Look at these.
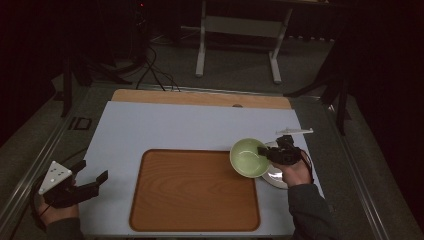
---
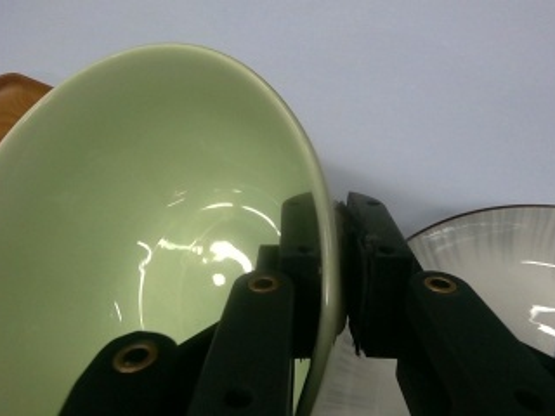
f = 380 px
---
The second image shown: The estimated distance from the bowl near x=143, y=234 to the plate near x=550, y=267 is 190 millimeters.
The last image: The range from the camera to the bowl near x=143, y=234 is 185 millimeters.
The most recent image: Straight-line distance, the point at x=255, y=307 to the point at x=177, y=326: 124 millimeters.
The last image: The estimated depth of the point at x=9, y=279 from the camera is 158 millimeters.
